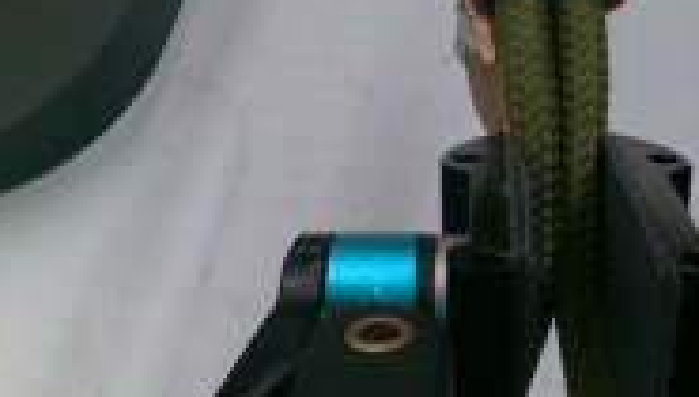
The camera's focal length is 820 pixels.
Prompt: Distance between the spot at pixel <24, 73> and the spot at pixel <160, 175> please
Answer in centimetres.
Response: 7.0 cm.

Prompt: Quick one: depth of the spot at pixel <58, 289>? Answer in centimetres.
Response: 27.7 cm.

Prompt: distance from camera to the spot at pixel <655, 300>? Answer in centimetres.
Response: 7.1 cm.

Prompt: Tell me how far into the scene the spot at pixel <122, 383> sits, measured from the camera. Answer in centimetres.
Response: 26.0 cm.

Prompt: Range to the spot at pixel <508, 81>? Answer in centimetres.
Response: 9.0 cm.

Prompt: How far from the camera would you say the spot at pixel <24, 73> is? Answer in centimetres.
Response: 31.5 cm.

